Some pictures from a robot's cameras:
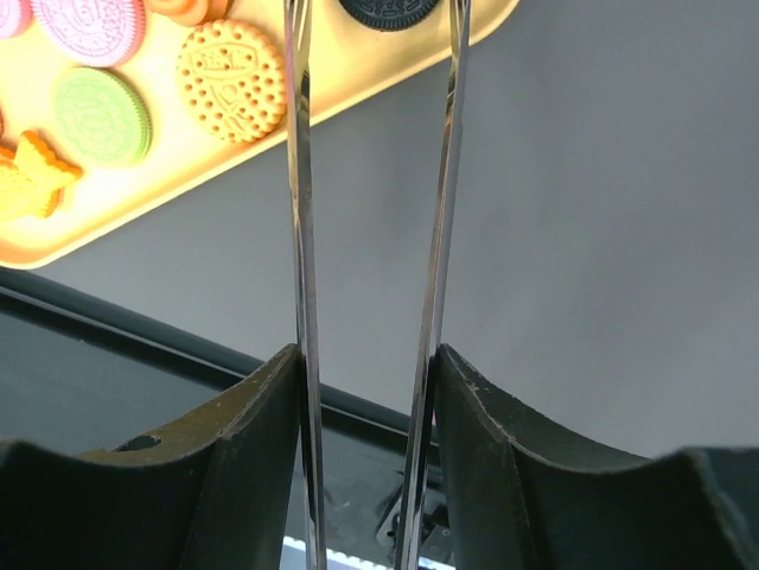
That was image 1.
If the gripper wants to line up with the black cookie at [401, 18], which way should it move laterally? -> right
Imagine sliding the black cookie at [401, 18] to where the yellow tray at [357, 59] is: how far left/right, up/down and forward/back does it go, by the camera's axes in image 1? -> left: 1.7cm; down: 0.6cm; forward: 1.9cm
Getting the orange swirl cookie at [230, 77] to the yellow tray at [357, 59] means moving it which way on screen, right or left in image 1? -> right
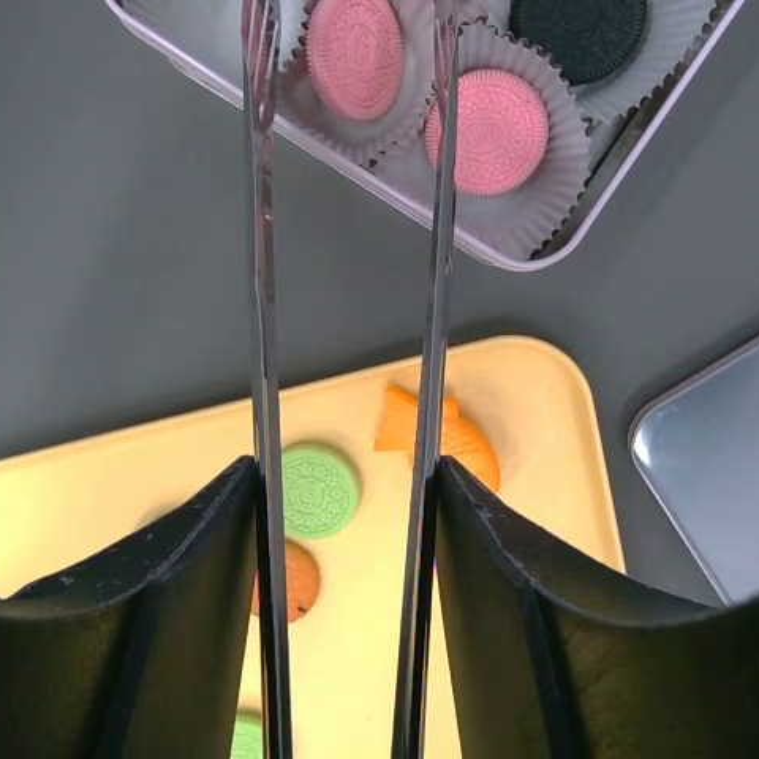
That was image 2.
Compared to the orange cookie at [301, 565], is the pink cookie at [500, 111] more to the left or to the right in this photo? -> right
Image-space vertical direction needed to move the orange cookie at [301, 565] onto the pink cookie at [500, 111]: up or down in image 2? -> up
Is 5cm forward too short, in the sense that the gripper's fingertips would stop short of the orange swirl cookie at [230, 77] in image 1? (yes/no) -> yes
